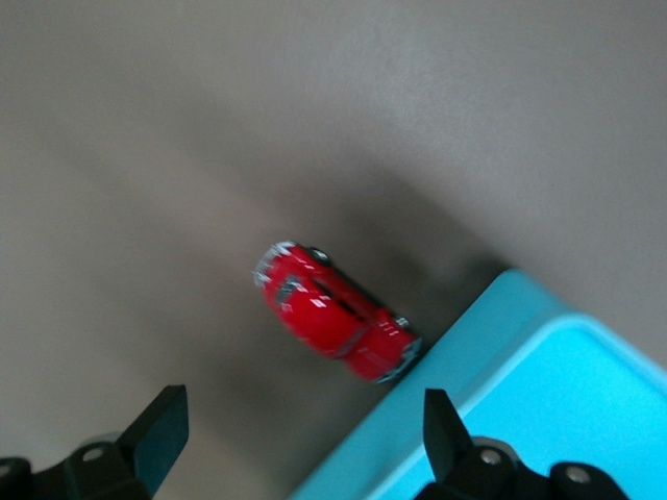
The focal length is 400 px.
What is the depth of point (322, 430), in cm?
30.7
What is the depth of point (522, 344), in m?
0.165
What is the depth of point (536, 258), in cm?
24.9
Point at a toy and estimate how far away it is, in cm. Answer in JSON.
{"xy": [336, 309], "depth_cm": 24.1}
